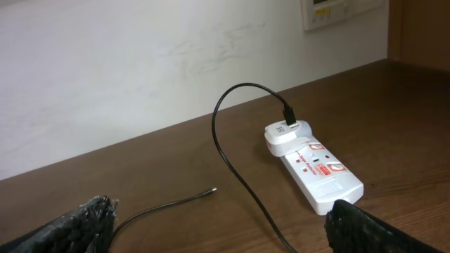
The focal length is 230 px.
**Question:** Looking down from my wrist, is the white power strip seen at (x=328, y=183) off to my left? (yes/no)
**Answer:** no

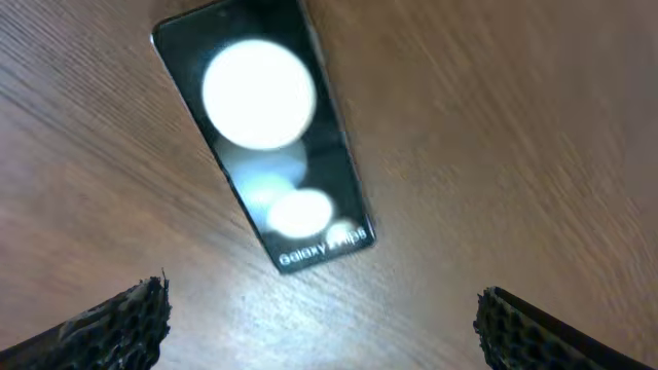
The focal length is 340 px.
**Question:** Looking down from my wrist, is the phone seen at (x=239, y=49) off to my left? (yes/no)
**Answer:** yes

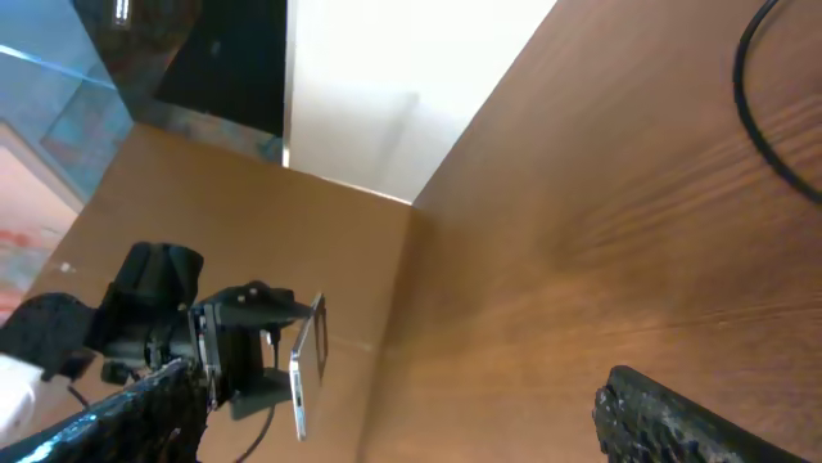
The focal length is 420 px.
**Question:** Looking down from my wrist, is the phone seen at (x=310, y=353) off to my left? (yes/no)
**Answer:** yes

